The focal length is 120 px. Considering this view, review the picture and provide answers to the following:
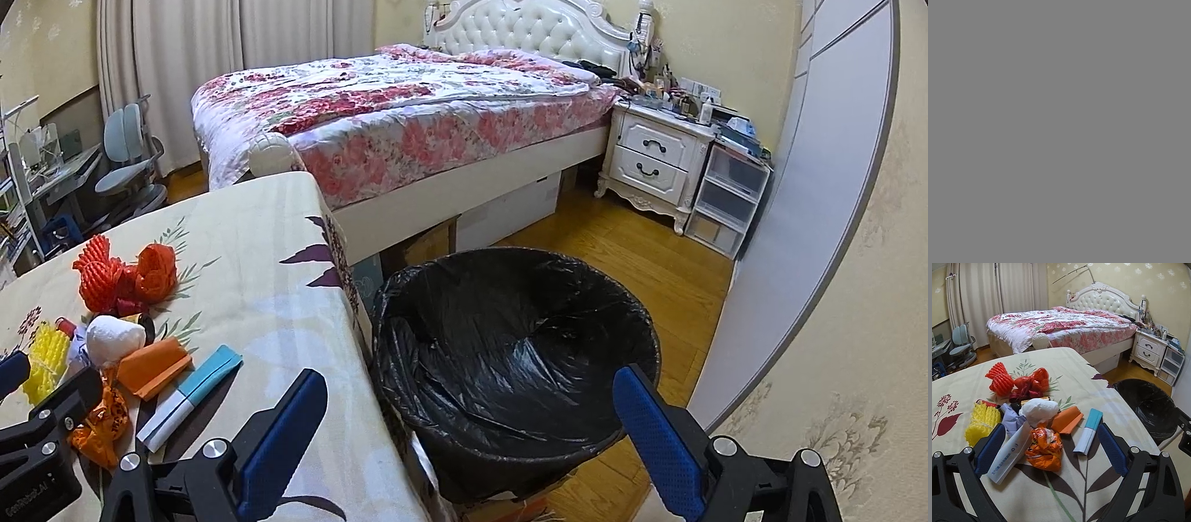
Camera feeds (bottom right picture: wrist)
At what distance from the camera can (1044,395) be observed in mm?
249

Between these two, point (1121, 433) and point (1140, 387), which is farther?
point (1140, 387)

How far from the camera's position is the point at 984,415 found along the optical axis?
0.504 ft

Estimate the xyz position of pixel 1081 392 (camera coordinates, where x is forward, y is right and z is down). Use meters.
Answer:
(0.259, 0.042, -0.001)

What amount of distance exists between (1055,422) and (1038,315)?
154.2 centimetres

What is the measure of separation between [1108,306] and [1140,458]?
2567 millimetres

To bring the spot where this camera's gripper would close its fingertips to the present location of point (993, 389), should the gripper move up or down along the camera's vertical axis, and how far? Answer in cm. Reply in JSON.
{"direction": "up", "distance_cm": 4.1}

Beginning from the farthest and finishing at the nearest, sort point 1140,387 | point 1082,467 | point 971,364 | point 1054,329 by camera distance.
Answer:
1. point 971,364
2. point 1054,329
3. point 1140,387
4. point 1082,467

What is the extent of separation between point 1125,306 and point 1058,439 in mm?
2420

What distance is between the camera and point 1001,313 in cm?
211.1

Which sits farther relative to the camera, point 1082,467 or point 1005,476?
point 1082,467

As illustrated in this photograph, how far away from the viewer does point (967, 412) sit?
0.202m

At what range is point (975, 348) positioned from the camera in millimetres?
2150

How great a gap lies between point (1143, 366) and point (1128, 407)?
1838 mm

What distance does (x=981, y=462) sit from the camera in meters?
0.058

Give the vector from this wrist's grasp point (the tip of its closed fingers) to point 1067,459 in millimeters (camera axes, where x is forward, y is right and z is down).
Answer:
(23, 20, 58)

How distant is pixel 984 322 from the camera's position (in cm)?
198.5

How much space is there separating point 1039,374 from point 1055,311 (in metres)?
2.389

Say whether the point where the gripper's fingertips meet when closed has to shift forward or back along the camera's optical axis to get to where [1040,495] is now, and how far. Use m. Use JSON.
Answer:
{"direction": "back", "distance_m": 0.019}

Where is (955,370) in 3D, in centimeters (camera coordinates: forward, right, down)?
(160.2, -191.5, -40.9)

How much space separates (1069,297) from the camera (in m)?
2.363

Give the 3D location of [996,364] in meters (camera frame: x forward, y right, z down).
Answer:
(0.233, -0.139, -0.061)

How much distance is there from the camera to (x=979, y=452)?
64 millimetres

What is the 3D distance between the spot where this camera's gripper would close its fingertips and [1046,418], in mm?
44

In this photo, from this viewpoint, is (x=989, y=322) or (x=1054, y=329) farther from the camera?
(x=989, y=322)

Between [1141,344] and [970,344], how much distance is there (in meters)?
2.865

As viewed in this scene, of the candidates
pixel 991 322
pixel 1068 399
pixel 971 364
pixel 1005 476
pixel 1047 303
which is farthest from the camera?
pixel 1047 303
